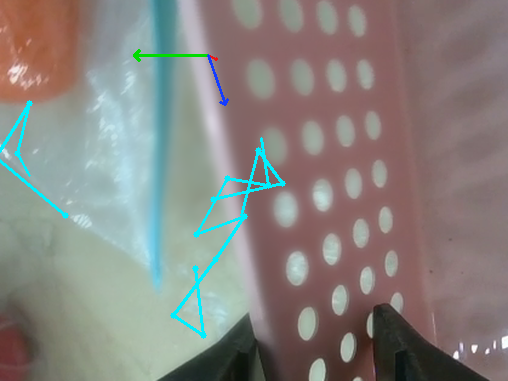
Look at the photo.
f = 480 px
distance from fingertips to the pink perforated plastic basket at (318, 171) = 4.7 cm.
